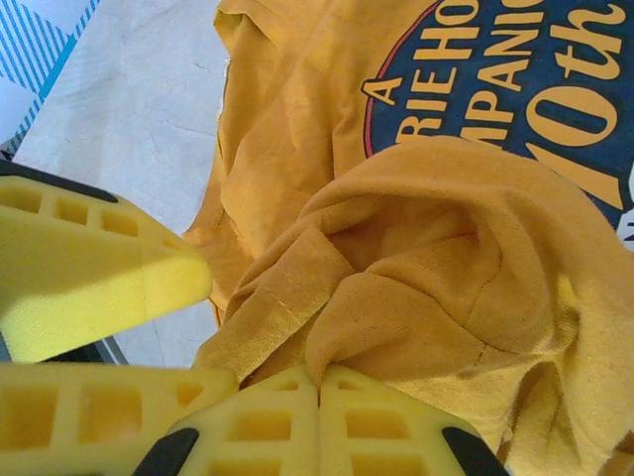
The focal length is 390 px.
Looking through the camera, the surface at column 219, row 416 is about 68 millimetres away.
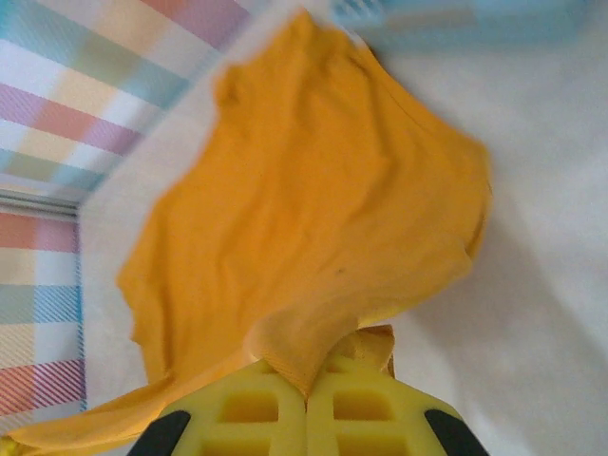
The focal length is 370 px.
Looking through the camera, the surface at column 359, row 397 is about 71 millimetres away.
